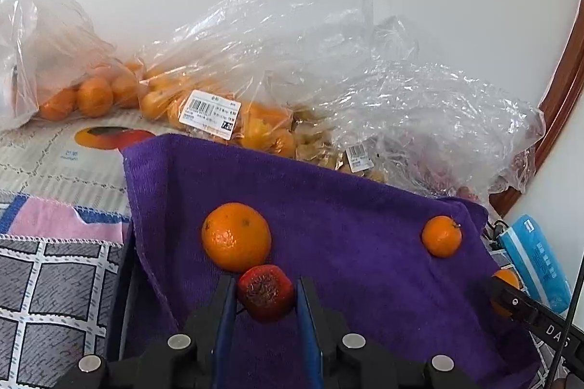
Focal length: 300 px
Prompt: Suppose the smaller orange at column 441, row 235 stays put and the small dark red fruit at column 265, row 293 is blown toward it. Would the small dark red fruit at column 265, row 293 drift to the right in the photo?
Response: yes

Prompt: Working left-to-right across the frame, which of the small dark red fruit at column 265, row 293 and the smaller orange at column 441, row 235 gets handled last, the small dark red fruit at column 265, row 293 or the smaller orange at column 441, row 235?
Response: the smaller orange

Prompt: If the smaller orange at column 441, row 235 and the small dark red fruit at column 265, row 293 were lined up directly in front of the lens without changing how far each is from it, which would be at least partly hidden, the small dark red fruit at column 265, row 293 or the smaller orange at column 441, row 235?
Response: the smaller orange

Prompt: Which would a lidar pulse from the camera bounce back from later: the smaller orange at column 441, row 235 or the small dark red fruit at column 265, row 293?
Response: the smaller orange

